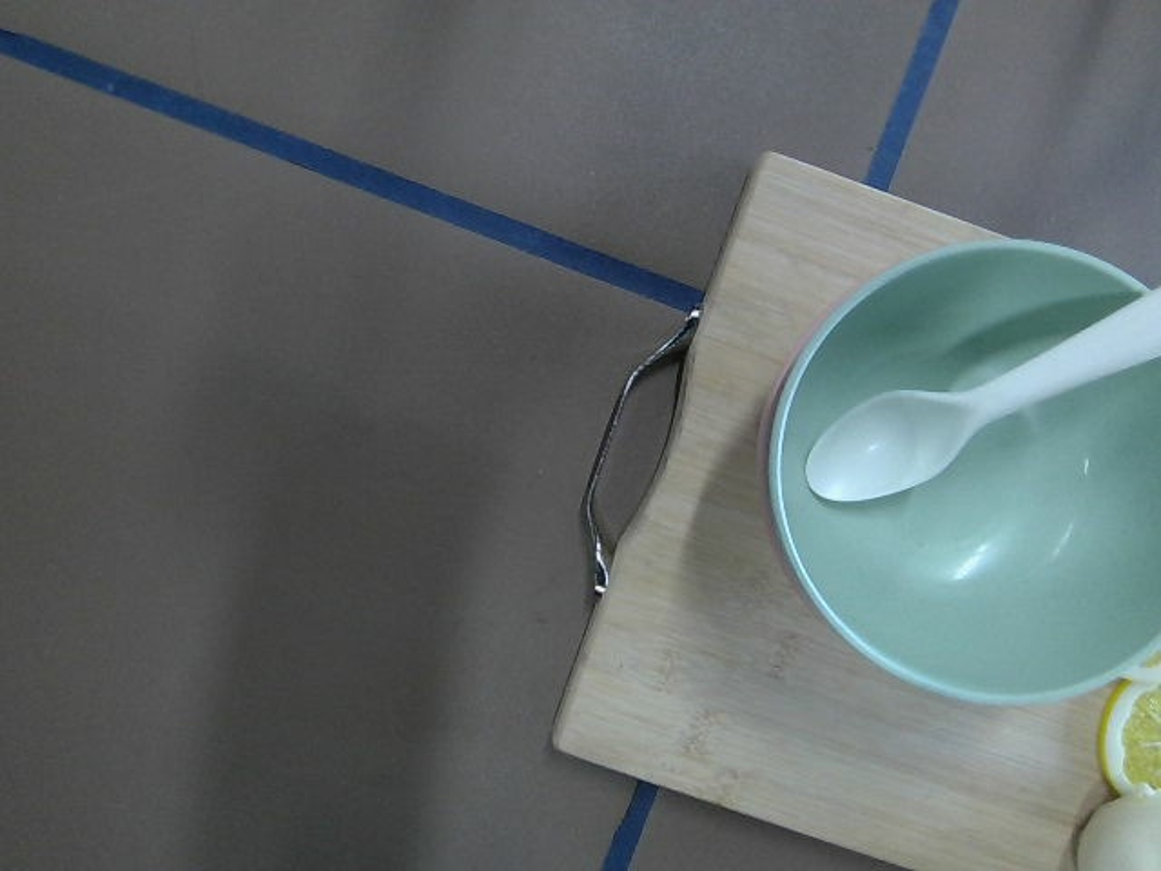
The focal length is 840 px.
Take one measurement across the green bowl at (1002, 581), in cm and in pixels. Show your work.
Actual span ≈ 13.2 cm
Edges: (962, 245), (962, 697)
Apparent span = 697 - 245 = 452 px
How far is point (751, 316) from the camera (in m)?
0.311
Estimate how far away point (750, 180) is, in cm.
31.2
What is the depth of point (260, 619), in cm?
32.2
